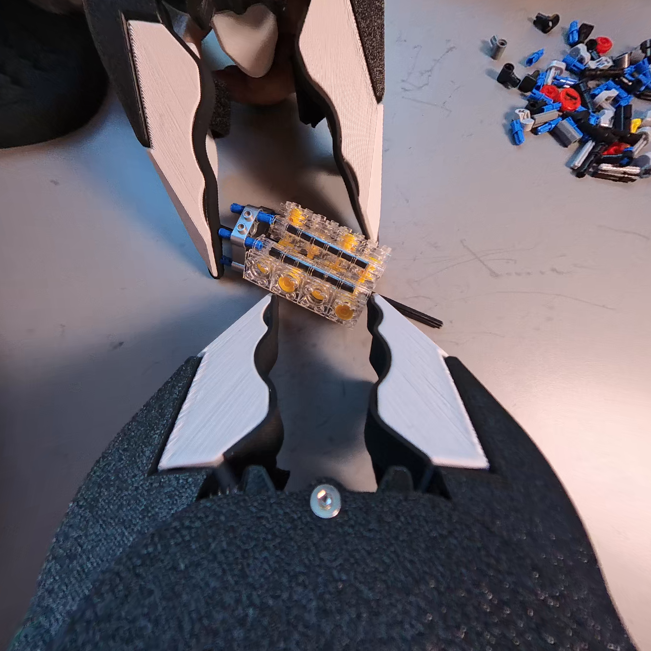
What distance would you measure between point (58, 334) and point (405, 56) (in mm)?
296

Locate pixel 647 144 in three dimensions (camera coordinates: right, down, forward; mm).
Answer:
(214, -121, 182)

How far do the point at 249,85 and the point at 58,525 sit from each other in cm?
25.4

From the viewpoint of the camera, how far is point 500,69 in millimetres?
197

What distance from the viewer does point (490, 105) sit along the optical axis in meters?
0.190

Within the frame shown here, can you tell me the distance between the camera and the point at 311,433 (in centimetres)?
14.4

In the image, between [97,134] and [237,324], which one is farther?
[97,134]

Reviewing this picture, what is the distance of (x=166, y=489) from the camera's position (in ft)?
0.187

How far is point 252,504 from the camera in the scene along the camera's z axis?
5.1 cm

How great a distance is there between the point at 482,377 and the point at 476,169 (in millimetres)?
135

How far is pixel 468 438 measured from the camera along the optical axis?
0.221 ft

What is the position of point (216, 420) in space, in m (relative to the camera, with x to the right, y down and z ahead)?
(-0.029, 0.025, 0.071)

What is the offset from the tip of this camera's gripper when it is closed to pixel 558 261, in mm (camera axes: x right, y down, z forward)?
(140, -24, 12)

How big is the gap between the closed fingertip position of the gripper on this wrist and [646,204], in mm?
212

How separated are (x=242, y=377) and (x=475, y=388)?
0.071 metres

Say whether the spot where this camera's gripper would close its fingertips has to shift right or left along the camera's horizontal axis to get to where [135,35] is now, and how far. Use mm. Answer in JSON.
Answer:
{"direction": "left", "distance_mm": 73}

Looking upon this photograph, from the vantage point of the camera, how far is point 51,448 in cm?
14.2

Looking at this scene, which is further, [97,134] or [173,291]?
[97,134]

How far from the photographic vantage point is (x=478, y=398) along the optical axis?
78 millimetres

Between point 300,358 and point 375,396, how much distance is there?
79mm

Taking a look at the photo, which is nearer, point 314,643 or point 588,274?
point 314,643

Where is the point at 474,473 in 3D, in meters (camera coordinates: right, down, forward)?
(0.033, 0.033, 0.061)

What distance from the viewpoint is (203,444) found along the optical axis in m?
0.066

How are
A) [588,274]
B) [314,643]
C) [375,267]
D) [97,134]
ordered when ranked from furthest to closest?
[97,134] → [588,274] → [375,267] → [314,643]

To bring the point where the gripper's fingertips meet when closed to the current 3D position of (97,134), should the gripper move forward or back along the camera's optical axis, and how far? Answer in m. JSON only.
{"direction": "forward", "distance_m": 0.033}

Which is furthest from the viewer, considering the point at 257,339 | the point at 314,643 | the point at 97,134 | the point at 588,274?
the point at 97,134

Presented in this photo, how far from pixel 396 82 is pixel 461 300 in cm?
16.5
